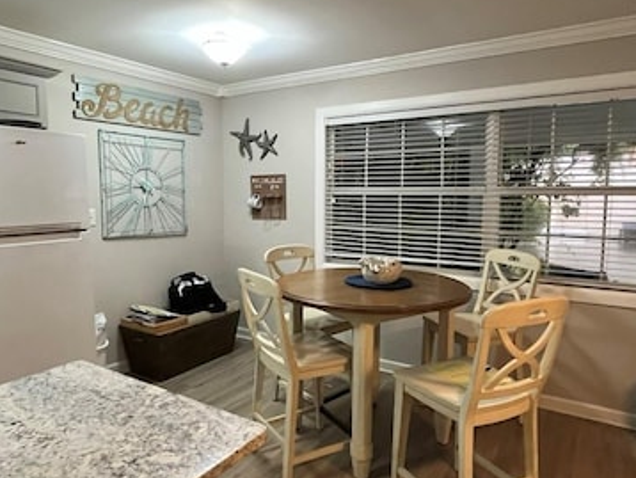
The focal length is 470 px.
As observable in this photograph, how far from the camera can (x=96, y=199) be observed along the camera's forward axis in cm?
335

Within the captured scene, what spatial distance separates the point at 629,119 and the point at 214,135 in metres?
3.16

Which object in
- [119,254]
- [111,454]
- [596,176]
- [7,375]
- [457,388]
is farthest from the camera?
[119,254]

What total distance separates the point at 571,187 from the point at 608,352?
102cm

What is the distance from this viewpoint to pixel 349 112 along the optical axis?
12.0 ft

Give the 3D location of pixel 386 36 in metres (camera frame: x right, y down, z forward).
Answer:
(0.42, -1.26, 2.90)

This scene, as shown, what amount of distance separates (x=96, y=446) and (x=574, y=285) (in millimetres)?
2888

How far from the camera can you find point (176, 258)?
3.99 metres

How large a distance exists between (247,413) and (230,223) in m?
1.96

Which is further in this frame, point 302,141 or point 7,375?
point 302,141

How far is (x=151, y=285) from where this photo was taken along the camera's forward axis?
3799 mm

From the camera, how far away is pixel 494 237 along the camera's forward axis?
3240 mm

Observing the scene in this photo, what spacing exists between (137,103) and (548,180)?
2974 mm

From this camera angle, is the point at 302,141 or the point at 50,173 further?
the point at 302,141

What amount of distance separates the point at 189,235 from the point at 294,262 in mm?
958

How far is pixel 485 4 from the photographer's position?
241 centimetres

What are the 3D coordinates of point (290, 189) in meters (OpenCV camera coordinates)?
(-0.24, -0.43, 4.01)

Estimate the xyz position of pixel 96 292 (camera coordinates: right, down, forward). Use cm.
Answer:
(-161, 38, 340)

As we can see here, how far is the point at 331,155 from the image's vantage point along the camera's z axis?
383 centimetres

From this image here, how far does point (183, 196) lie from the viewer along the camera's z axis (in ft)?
13.1

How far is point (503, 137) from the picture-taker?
314cm

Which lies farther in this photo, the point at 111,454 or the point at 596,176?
the point at 596,176

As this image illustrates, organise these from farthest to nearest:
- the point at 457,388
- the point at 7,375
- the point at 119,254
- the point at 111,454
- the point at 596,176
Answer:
the point at 119,254 > the point at 596,176 > the point at 7,375 > the point at 457,388 > the point at 111,454
